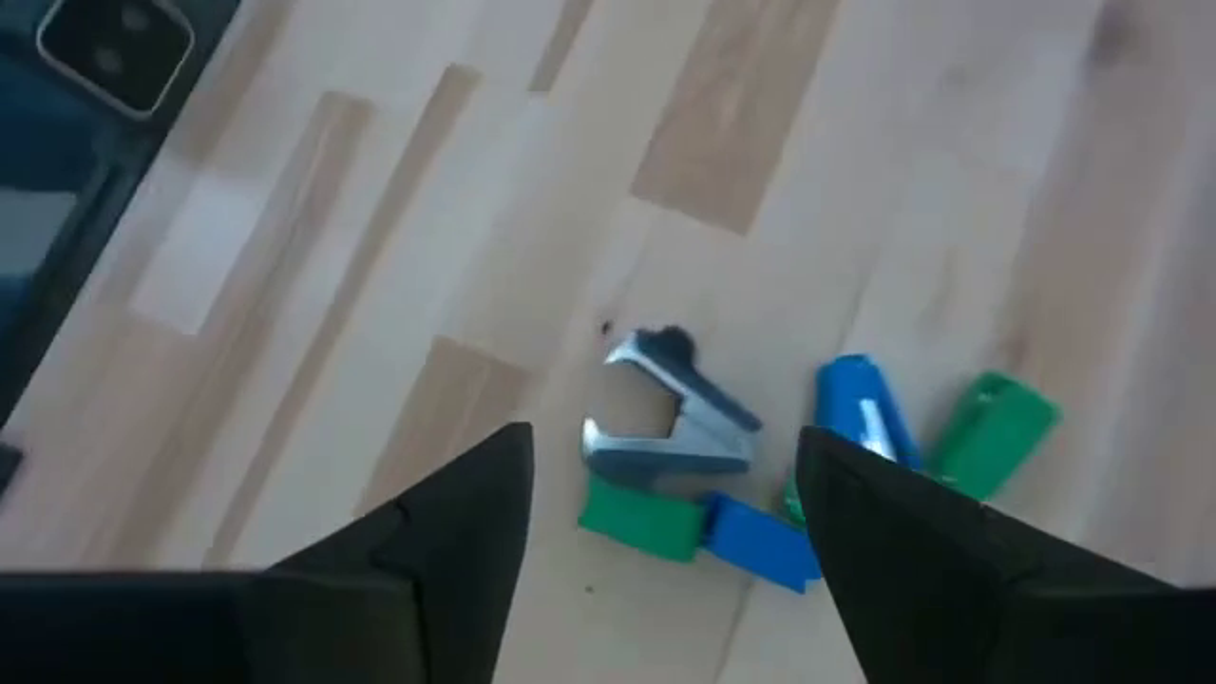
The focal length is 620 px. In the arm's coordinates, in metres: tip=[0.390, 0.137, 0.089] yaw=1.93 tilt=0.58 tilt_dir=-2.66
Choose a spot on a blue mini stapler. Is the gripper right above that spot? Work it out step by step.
Blue mini stapler: at (859, 411)
Spot straight below the gripper: (667, 462)
Offset right in the image ≈ 0.059 m
Offset up in the image ≈ 0.015 m
Image right, in the arm's axes = (cos(yaw), sin(yaw)) = (cos(1.93), sin(1.93)) = (-0.352, 0.936)
Image up, in the arm's axes = (-sin(yaw), cos(yaw)) = (-0.936, -0.352)
Move = offset right · image right + offset up · image up = 0.059 · (-0.352, 0.936) + 0.015 · (-0.936, -0.352) = (-0.035, 0.050) m
Goal = tip + move = (0.390, 0.137) + (-0.035, 0.050) = (0.355, 0.187) m
Length of the move = √((-0.035)² + 0.050²) = 0.061 m
Lined up (within 0.02 m)? 0.061 ≥ 0.02, so no
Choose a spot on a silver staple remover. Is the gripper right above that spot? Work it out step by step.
Silver staple remover: at (707, 437)
Spot straight below the gripper: (667, 462)
Offset right in the image ≈ 0.013 m
Offset up in the image ≈ 0.008 m
Image right, in the arm's axes = (cos(yaw), sin(yaw)) = (cos(1.93), sin(1.93)) = (-0.352, 0.936)
Image up, in the arm's axes = (-sin(yaw), cos(yaw)) = (-0.936, -0.352)
Move = offset right · image right + offset up · image up = 0.013 · (-0.352, 0.936) + 0.008 · (-0.936, -0.352) = (-0.012, 0.009) m
Goal = tip + move = (0.390, 0.137) + (-0.012, 0.009) = (0.378, 0.146) m
Length of the move = √((-0.012)² + 0.009²) = 0.015 m
Lined up (within 0.02 m)? 0.015 < 0.02, so yes
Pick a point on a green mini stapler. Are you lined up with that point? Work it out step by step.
Green mini stapler: at (990, 428)
Spot straight below the gripper: (667, 462)
Offset right in the image ≈ 0.095 m
Offset up in the image ≈ 0.009 m
Image right, in the arm's axes = (cos(yaw), sin(yaw)) = (cos(1.93), sin(1.93)) = (-0.352, 0.936)
Image up, in the arm's axes = (-sin(yaw), cos(yaw)) = (-0.936, -0.352)
Move = offset right · image right + offset up · image up = 0.095 · (-0.352, 0.936) + 0.009 · (-0.936, -0.352) = (-0.042, 0.086) m
Goal = tip + move = (0.390, 0.137) + (-0.042, 0.086) = (0.348, 0.223) m
Length of the move = √((-0.042)² + 0.086²) = 0.096 m
Lined up (within 0.02 m)? 0.096 ≥ 0.02, so no
